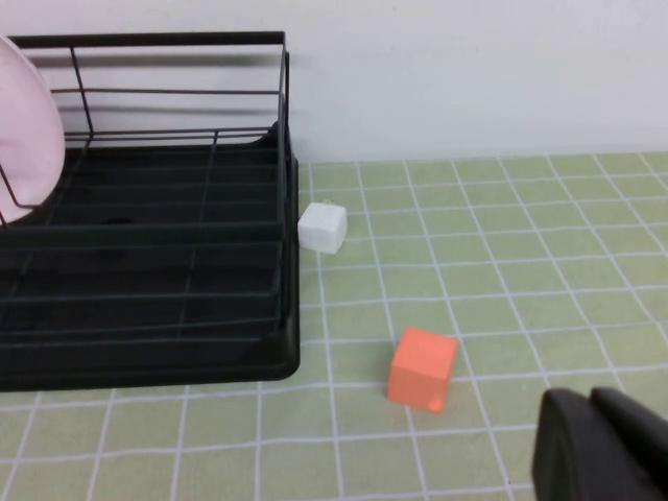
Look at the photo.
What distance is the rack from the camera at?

Somewhere near 22.0 inches.

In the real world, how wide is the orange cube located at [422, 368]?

Something like 1.4 inches.

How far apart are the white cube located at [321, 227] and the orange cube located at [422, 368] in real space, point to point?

Around 6.5 inches.

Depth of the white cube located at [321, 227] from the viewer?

It's roughly 19.9 inches from the lens.

